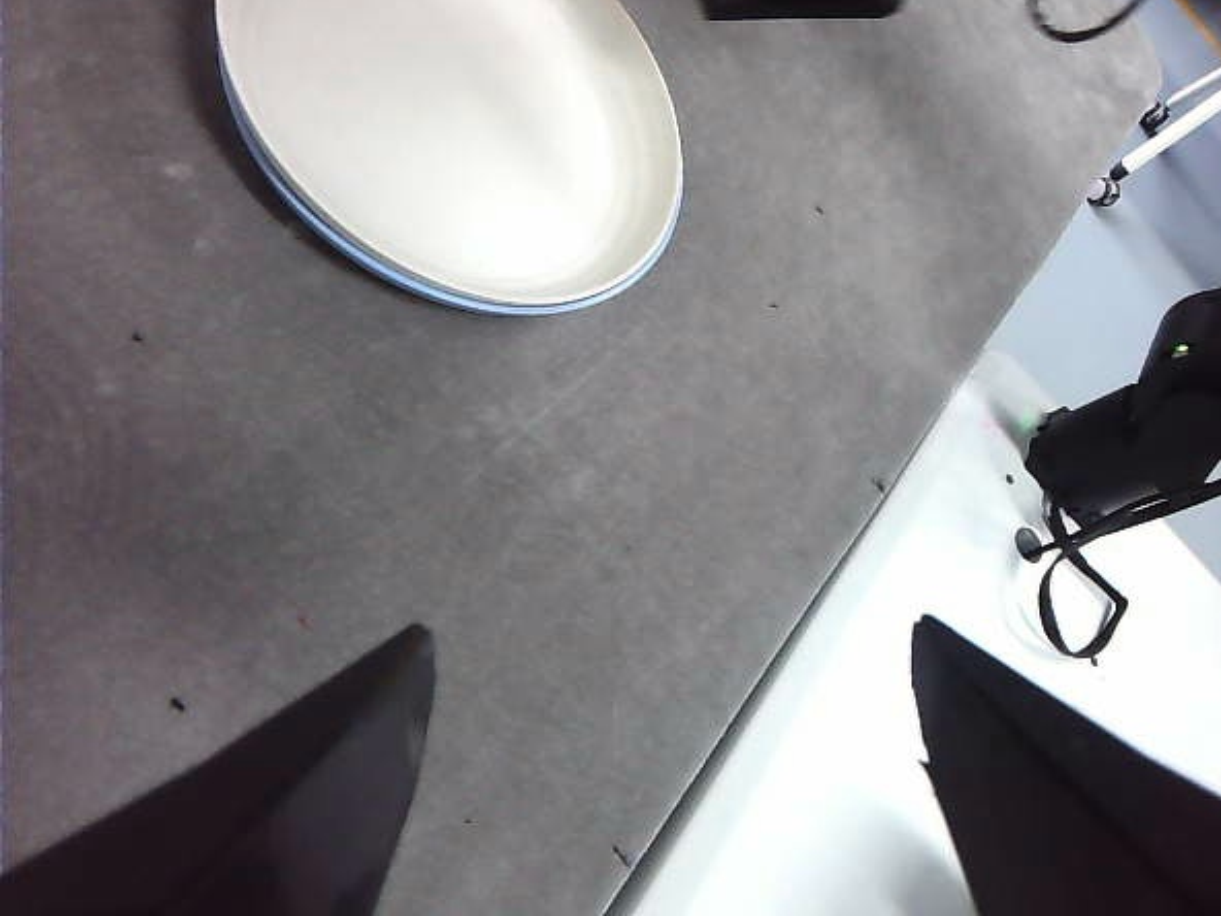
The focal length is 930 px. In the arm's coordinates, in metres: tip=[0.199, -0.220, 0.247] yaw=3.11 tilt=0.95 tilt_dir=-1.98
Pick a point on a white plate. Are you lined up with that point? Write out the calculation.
White plate: pixel (456, 100)
Going straight down, the gripper lands at: (359, 817)
Offset right in the picture ≈ -0.007 m (measured parallel to the ground, though from here the point appears right of the landing spot)
Offset up in the picture ≈ 0.293 m
Picture right, in the arm's axes = (cos(yaw), sin(yaw)) = (cos(3.11), sin(3.11)) = (-1.000, 0.032)
Picture up, in the arm's axes = (-sin(yaw), cos(yaw)) = (-0.032, -1.000)
Move = offset right × picture right + offset up × picture up = -0.007 × (-1.000, 0.032) + 0.293 × (-0.032, -1.000) = (-0.002, -0.293) m
New position = tip + move = (0.199, -0.220) + (-0.002, -0.293) = (0.197, -0.513) m
Length of the move = √((-0.002)² + (-0.293)²) = 0.293 m
Lined up (within 0.02 m)? 0.293 ≥ 0.02, so no
